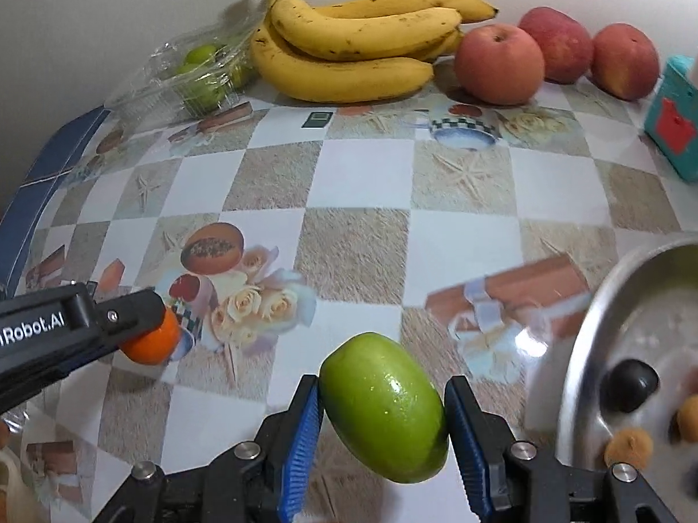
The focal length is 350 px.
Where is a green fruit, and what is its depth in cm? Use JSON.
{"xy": [380, 401], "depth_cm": 9.9}
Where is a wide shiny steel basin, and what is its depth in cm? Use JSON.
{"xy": [673, 302], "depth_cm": 16.0}
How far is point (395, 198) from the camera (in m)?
0.211
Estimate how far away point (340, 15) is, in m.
0.228
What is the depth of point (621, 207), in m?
0.191
